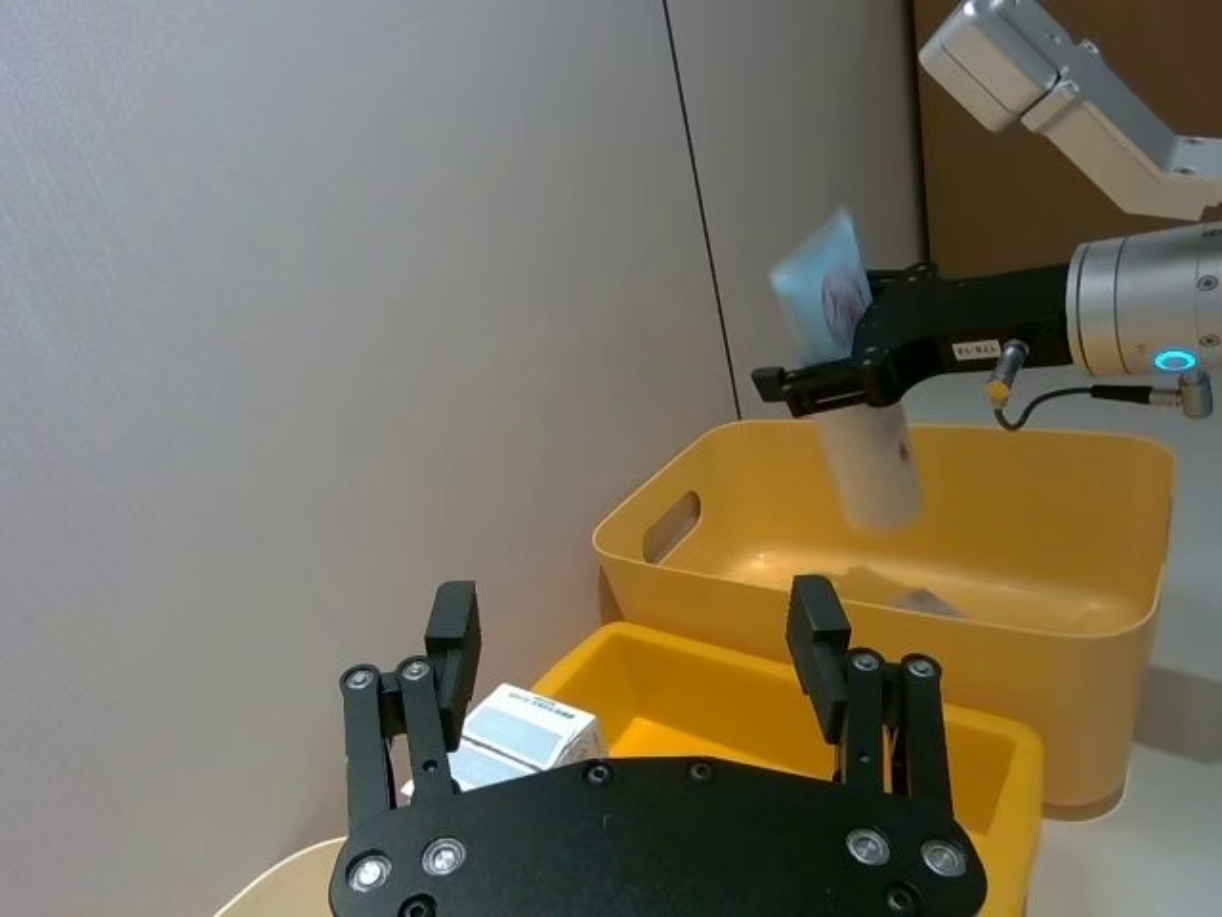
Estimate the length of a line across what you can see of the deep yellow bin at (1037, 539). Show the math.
Real size ≈ 29.5 cm
Opposite edges: (594, 537), (1152, 634)
Apparent size = √((1152 - 594)² + (634 - 537)²) = 566 px
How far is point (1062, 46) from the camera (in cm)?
25.6
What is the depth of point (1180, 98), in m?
0.710
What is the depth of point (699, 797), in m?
0.128
